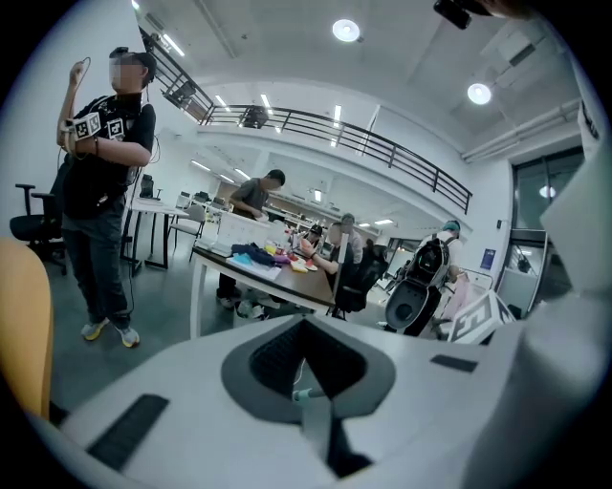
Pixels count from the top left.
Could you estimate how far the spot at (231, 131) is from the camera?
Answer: 2.295 m.
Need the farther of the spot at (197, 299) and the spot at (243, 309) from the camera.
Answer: The spot at (243, 309) is the farther one.
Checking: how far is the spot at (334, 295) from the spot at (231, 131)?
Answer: It's about 3.473 m.
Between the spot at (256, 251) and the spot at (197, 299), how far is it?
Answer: About 0.481 m, straight-line.
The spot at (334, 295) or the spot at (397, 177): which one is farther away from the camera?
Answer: The spot at (397, 177) is farther.
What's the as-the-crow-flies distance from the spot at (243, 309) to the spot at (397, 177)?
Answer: I get 3.164 m.
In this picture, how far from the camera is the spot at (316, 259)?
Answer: About 1.342 m.
